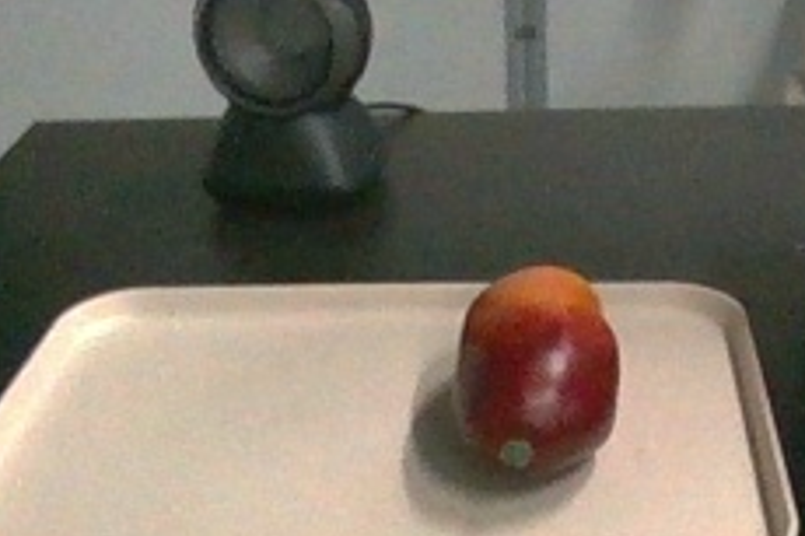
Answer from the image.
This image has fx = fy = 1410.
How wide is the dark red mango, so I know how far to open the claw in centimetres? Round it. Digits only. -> 6
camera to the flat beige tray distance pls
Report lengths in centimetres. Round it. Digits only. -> 54
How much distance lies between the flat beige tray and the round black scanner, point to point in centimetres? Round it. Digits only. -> 29
